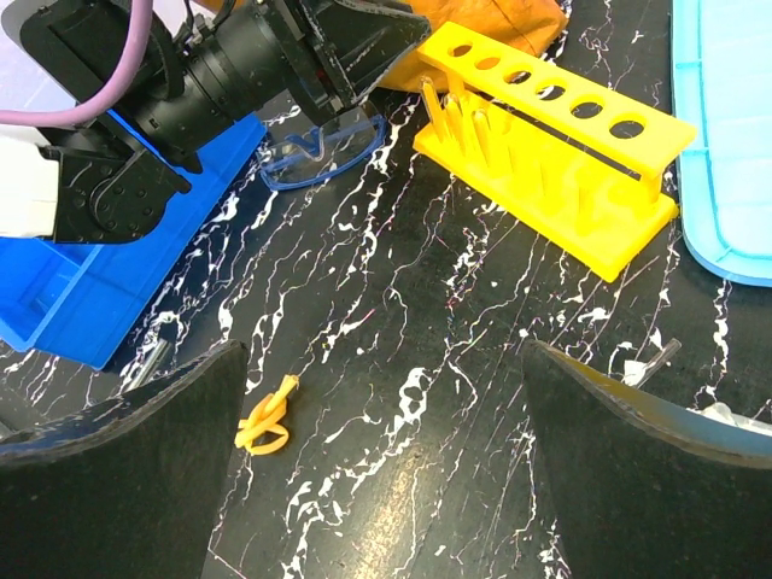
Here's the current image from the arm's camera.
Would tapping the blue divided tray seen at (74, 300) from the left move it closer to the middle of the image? Yes.
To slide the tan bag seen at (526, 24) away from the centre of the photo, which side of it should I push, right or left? Left.
